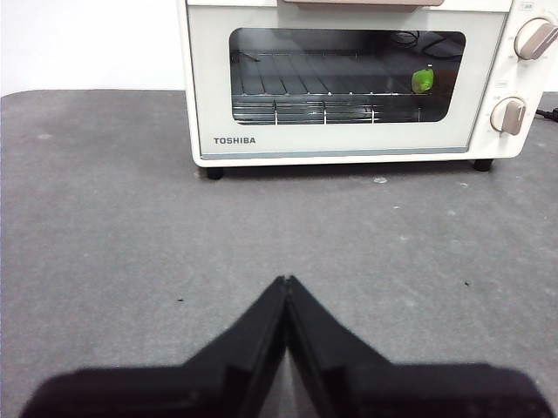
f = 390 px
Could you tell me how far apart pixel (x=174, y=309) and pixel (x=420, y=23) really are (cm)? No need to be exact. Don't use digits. Thirty-two centimetres.
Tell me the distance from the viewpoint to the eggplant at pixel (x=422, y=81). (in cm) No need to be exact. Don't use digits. Forty centimetres.
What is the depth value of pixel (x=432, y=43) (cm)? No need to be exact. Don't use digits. Thirty-eight centimetres.
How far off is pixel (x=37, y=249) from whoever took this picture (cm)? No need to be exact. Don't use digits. Thirty-three centimetres.
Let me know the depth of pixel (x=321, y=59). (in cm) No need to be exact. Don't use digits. Thirty-seven centimetres.
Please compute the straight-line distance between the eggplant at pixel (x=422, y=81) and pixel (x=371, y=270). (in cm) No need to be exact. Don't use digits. Twenty centimetres.
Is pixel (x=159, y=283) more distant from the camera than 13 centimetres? Yes.
